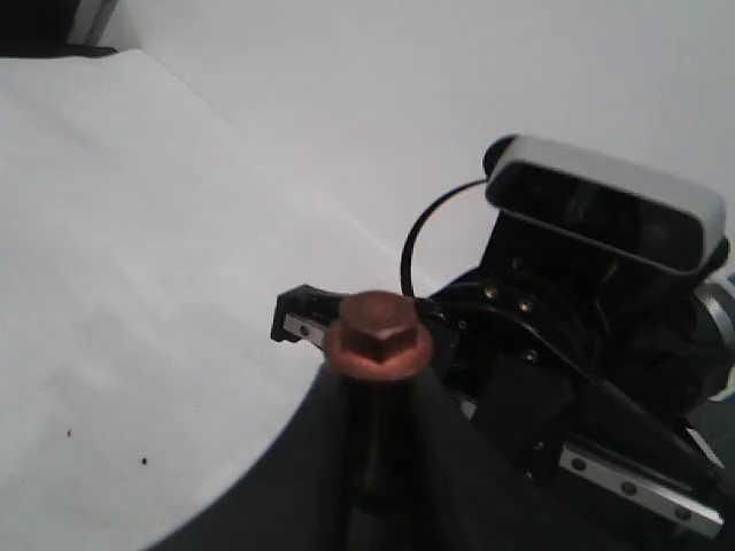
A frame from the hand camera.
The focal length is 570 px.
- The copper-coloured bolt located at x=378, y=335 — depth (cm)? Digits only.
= 9.2
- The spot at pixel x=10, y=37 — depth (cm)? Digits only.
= 62.4
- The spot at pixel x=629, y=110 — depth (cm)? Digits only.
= 63.0
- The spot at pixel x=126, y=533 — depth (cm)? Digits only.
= 28.2
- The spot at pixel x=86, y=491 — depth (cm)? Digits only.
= 28.6
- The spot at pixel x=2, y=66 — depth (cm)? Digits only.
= 53.3
